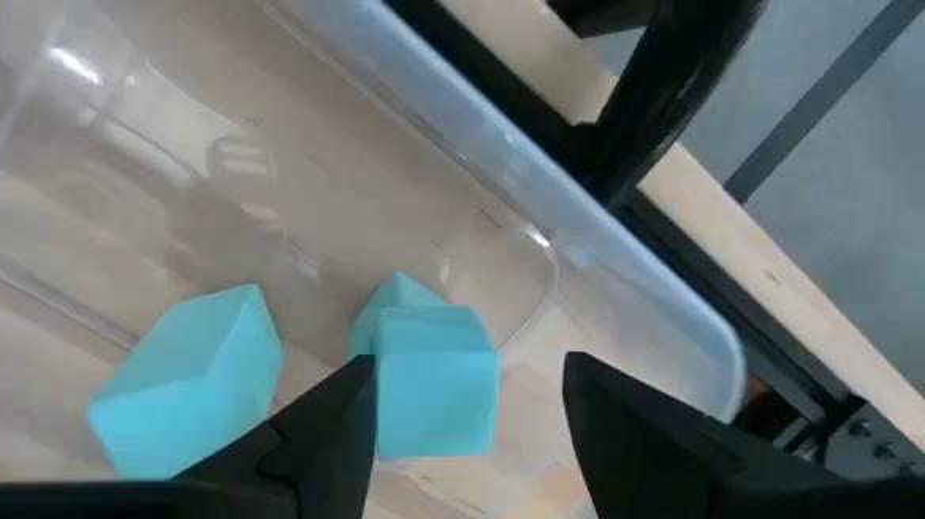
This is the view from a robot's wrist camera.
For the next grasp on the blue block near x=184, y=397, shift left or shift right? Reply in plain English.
My answer: left.
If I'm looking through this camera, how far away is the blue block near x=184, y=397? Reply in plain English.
Depth: 11.9cm.
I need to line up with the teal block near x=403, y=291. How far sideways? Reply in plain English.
It's 1.9cm to the left.
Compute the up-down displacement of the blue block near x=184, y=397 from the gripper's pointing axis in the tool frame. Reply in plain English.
1.0cm down in the wrist view.
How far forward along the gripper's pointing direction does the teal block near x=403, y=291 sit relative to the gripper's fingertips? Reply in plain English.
Around 6.5cm to go.
